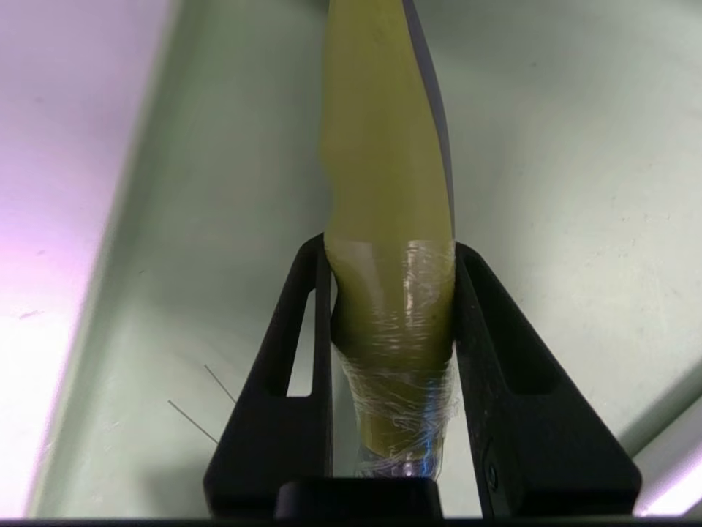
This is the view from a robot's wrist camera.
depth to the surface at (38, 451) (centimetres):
14.9
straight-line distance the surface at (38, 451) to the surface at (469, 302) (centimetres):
14.4
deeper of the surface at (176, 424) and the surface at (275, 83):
surface at (176, 424)
